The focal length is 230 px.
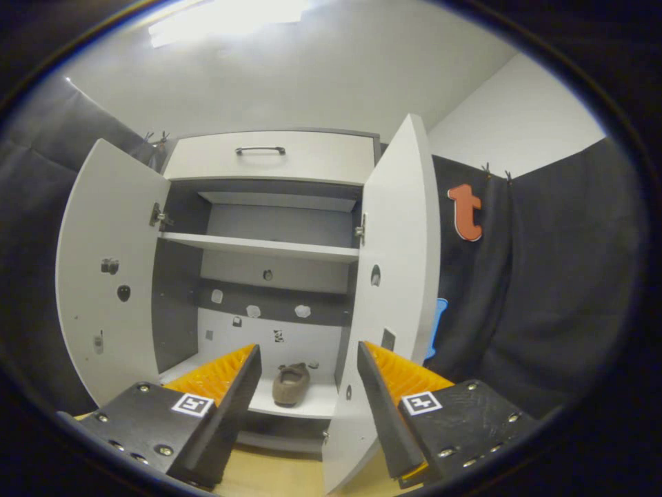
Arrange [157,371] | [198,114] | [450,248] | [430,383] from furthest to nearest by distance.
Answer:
[198,114]
[450,248]
[157,371]
[430,383]

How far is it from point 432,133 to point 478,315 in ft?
7.42

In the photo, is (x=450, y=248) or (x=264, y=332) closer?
(x=264, y=332)

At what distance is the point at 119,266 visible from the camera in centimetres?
26.7

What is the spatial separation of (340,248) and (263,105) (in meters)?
2.17

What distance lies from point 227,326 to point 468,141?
2159 mm

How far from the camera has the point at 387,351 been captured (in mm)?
128

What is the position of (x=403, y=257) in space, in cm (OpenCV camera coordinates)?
(7.5, 1.1, 22.0)

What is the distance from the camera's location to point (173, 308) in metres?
0.49

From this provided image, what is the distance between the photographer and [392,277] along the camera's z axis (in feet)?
0.79

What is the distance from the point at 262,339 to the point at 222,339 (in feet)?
0.48

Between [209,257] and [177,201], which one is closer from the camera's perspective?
[177,201]

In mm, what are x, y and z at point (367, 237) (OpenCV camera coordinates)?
(64, -21, 384)

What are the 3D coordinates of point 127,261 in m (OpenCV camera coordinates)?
(-0.389, 0.027, 0.292)

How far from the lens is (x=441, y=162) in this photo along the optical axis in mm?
863

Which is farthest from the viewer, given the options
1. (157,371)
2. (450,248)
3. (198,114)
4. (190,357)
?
(198,114)

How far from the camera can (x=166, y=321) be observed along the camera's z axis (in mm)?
450

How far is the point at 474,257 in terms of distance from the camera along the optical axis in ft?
2.52

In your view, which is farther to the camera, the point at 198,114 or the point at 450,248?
the point at 198,114

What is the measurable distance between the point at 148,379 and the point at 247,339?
383 mm

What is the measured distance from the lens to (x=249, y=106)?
1695mm

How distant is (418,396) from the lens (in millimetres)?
68

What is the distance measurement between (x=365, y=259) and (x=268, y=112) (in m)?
2.28
